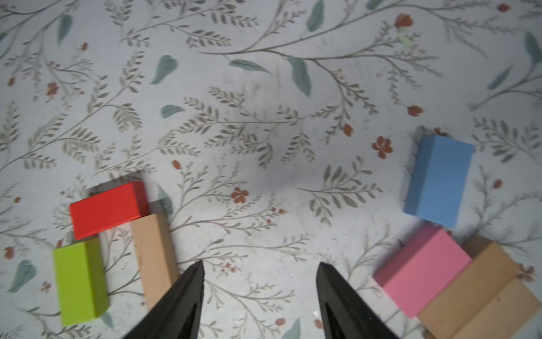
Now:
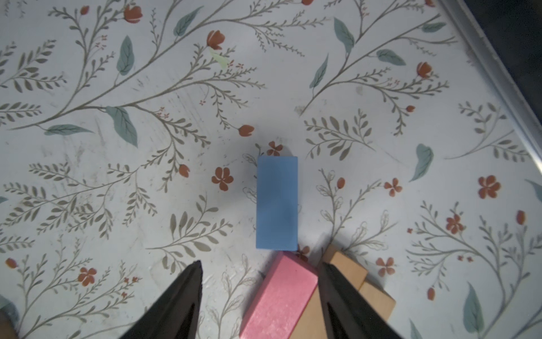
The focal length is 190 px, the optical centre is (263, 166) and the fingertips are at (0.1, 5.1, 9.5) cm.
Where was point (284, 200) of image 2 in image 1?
[452, 180]
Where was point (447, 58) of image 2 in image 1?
out of view
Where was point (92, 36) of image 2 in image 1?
out of view
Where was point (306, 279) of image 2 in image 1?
[459, 256]
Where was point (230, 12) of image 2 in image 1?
[424, 1]
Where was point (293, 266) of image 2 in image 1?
[449, 241]
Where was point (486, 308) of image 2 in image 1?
out of view
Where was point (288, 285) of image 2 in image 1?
[441, 256]
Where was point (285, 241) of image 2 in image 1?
[446, 217]
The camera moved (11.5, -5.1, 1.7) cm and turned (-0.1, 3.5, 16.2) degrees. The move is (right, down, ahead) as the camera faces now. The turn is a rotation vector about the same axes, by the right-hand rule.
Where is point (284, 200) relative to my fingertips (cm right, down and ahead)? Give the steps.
Match in image 1: (452, 180)
Lens distortion: small
With the camera's turn undone = (452, 180) rotated by (0.1, -3.5, -16.2) degrees = (427, 130)
Parallax in x = 427 - 284 = 143 px
Pixels from centre = 427 - 263 = 164 px
Depth = (focal length · move right - pixels from centre · move ahead) / parallax = (190 · 11.5 - 164 · 1.7) / 143 = (2185 - 278.8) / 143 = 1906.2 / 143 = 13.3 cm
Right of the camera ≈ 1.5 cm
Down from the camera ≈ 2.2 cm
From the fingertips = (right, down, depth) - fingertips = (1.5, 2.2, 13.3) - (0.1, 5.1, 9.5) = (1.4, -2.9, 3.8) cm
Between the fingers? no
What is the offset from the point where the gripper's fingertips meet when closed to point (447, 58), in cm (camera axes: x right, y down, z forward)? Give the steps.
Match in image 1: out of view, so can't triangulate
Estimated depth ≈ 14.7 cm
Right of the camera ≈ 14.3 cm
Down from the camera ≈ -7.7 cm
From the fingertips = (right, down, depth) - fingertips = (14.3, -7.7, 14.7) - (0.1, 5.1, 9.5) = (14.2, -12.8, 5.2) cm
Between the fingers? no
